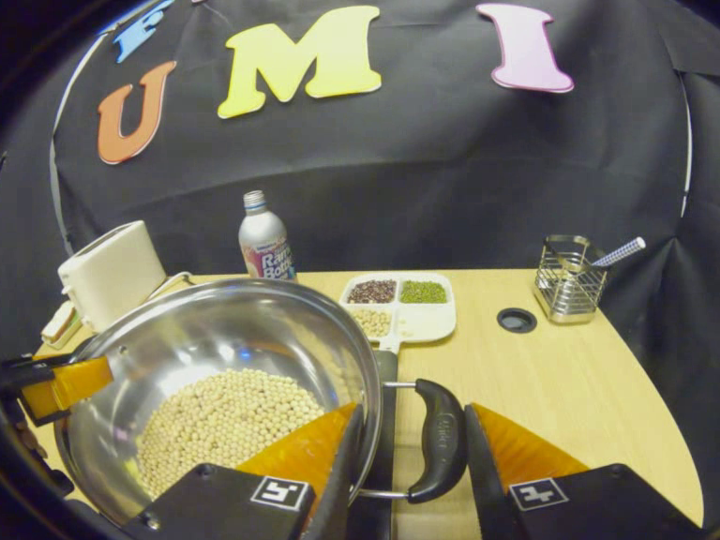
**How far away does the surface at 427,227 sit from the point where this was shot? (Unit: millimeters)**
598

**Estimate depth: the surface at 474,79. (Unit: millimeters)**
429

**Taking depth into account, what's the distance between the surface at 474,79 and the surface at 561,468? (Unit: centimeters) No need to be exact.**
63

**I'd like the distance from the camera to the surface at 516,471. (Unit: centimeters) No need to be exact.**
7

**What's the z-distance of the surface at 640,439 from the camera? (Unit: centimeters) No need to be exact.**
13

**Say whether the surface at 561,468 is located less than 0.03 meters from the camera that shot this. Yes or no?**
No.

